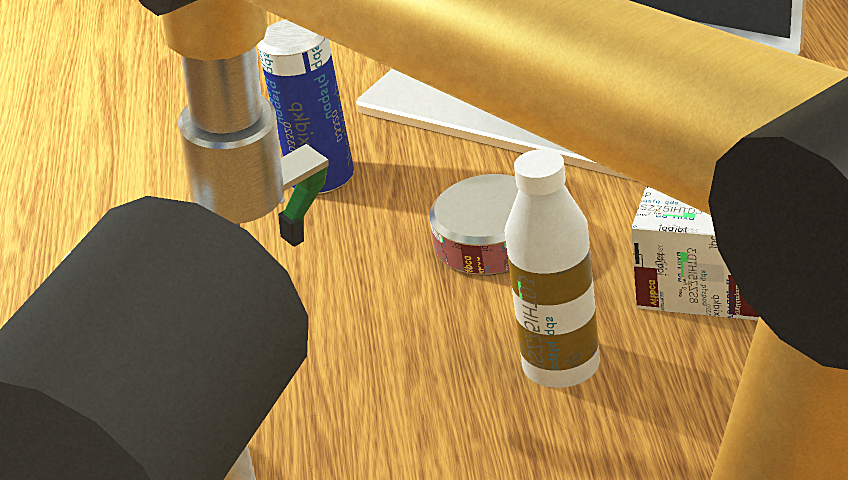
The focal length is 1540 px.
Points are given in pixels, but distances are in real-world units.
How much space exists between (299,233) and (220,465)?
1.712 ft

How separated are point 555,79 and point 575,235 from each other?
0.407 metres

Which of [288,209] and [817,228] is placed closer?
[817,228]

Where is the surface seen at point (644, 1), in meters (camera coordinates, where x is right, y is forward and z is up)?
(0.190, 1.333, 0.206)

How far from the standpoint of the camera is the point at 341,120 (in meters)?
1.194

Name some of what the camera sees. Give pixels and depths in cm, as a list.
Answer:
- bottle (551, 275): 94.7 cm

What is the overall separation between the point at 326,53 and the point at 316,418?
11.61 inches

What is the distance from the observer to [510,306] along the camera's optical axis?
107.5 centimetres

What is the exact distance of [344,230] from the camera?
3.854ft

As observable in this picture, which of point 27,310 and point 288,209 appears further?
point 288,209

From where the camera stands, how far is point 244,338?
1.577ft

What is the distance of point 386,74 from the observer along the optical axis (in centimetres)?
133.0

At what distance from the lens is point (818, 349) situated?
0.455m

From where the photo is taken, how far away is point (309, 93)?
45.63 inches

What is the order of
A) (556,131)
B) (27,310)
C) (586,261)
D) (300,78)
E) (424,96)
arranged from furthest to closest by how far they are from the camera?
1. (424,96)
2. (300,78)
3. (586,261)
4. (556,131)
5. (27,310)

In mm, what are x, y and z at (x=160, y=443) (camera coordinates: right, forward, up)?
(-76, 444, -59)

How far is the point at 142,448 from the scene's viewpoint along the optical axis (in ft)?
1.443

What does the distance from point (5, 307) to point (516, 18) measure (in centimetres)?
69.9
